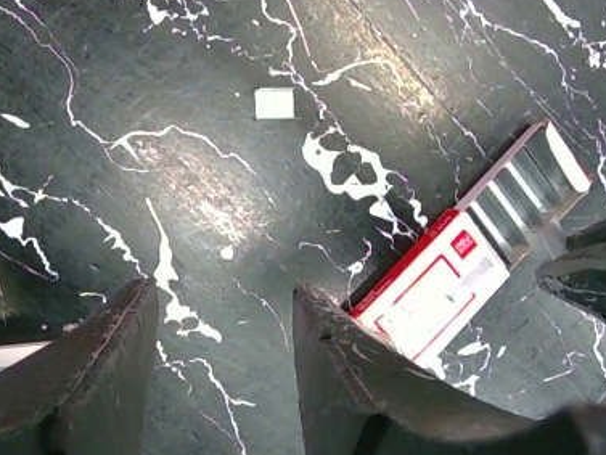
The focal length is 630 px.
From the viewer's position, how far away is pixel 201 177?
0.810ft

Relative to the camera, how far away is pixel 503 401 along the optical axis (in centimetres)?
30.8

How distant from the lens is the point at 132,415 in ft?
0.356

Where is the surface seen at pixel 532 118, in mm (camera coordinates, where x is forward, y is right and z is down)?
(305, 106, -51)

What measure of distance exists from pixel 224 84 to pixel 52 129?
0.069m

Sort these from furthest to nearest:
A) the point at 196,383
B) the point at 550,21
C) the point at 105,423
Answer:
the point at 550,21 → the point at 196,383 → the point at 105,423

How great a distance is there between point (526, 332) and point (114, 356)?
25.6 cm

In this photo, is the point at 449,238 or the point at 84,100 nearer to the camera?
the point at 84,100

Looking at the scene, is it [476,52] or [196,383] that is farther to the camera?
[476,52]

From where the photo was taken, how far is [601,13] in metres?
0.316

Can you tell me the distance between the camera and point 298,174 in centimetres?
26.2

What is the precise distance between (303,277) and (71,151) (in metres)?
0.107

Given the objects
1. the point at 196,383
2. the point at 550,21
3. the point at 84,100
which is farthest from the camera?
the point at 550,21

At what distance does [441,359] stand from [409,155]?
0.308 ft

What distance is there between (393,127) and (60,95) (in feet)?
0.458

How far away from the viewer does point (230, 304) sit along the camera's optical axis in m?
0.255

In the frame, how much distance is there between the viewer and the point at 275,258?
0.261 m

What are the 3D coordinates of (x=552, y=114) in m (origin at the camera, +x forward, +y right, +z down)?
(0.309, 0.117, -0.053)

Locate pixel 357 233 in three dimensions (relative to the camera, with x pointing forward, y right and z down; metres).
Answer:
(0.274, 0.023, 0.003)

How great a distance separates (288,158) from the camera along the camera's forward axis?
10.25 inches

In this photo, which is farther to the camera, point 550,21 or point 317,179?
point 550,21

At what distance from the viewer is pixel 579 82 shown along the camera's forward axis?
12.35 inches

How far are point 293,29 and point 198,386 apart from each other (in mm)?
151
